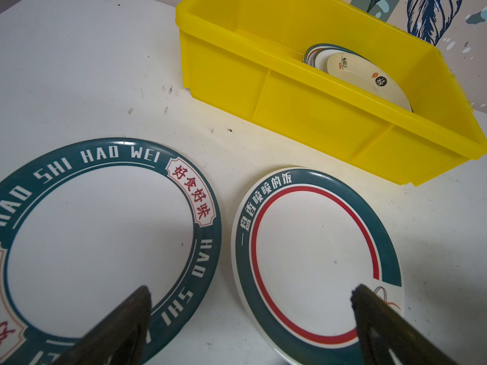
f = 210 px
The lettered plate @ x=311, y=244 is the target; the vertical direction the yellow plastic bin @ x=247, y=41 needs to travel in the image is down.
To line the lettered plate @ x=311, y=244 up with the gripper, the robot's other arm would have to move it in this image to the left.
